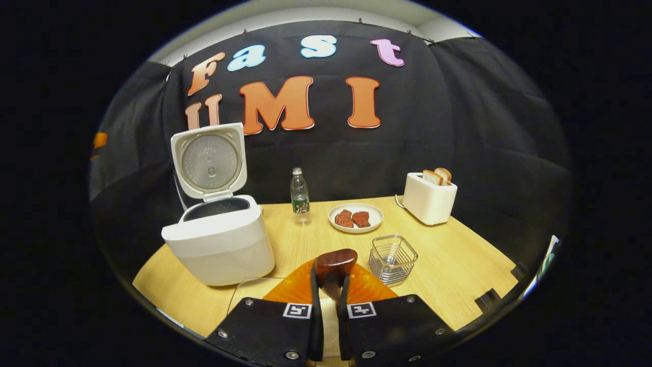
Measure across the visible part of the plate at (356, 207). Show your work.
True span: about 19.4 cm
Edge pixels: (328, 218), (382, 218)
Span in the image = 382 - 328 = 54 px
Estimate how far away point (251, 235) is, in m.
0.26
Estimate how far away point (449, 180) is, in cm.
43.1
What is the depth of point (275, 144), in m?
0.70
